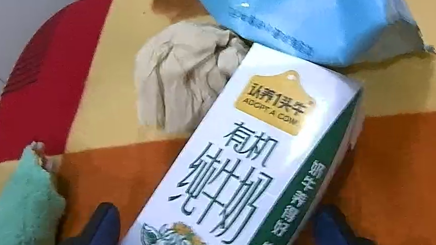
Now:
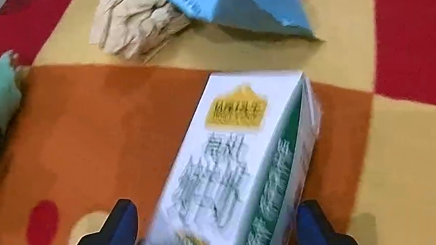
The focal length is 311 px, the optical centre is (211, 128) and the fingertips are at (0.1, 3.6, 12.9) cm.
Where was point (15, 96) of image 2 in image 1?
[57, 203]
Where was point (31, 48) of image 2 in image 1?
[58, 130]
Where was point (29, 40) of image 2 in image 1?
[52, 119]
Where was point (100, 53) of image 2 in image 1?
[159, 132]
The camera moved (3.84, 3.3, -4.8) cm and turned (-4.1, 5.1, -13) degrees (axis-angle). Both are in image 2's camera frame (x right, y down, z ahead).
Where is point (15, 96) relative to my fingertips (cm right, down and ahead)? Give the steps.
In image 1: (57, 203)
Lens distortion: too large to triangulate
Estimated depth ≈ 19.1 cm
Right of the camera ≈ -14.1 cm
Down from the camera ≈ -2.3 cm
From the fingertips = (right, down, depth) - fingertips = (-14.1, -2.3, 19.1) - (0.1, 3.6, 12.9) = (-14.2, -5.9, 6.2) cm
If I closed now, would that point be between the fingertips? no
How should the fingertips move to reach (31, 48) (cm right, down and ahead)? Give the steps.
In image 1: (58, 130)
Lens distortion: too large to triangulate
Estimated depth ≈ 24.0 cm
Right of the camera ≈ -16.3 cm
Down from the camera ≈ -7.2 cm
From the fingertips = (right, down, depth) - fingertips = (-16.3, -7.2, 24.0) - (0.1, 3.6, 12.9) = (-16.4, -10.8, 11.1) cm
If I closed now, would that point be between the fingertips? no
